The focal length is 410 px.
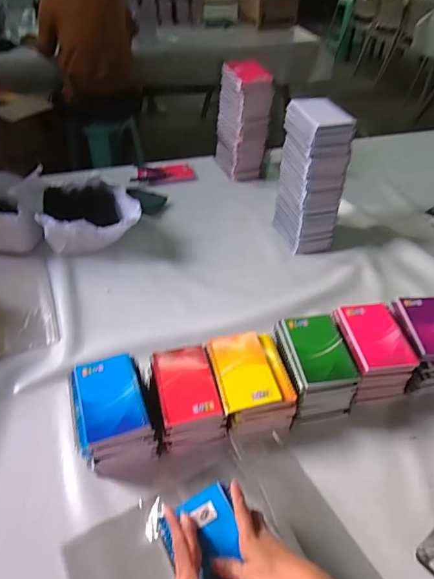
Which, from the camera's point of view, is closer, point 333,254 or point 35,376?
point 35,376

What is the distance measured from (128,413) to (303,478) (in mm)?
260

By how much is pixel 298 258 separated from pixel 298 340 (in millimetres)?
331

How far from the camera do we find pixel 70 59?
1776mm

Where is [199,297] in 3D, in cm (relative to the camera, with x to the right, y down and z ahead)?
(-3.6, 1.7, 83.7)

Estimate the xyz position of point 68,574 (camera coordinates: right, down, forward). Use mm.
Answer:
(-176, 337, 466)

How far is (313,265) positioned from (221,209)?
28.4cm

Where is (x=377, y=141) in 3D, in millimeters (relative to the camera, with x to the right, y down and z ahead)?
(560, -515, 1451)

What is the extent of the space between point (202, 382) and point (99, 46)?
5.528 ft

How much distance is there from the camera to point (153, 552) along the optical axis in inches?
19.05

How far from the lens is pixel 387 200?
1093 millimetres

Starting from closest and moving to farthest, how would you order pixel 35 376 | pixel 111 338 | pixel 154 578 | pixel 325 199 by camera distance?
1. pixel 154 578
2. pixel 35 376
3. pixel 111 338
4. pixel 325 199

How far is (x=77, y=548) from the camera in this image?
1.597ft

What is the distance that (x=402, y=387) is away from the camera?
63.8 centimetres

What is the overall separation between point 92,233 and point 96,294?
0.14 meters

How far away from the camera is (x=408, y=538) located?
1.631 feet

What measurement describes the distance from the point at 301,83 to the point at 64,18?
1249 mm

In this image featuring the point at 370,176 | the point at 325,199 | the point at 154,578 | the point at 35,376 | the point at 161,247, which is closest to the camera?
the point at 154,578

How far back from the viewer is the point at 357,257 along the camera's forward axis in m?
0.91

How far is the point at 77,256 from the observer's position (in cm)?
90.6

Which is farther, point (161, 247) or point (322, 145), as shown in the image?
point (161, 247)

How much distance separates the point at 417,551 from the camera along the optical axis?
0.48 meters

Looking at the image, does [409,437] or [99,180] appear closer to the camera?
[409,437]
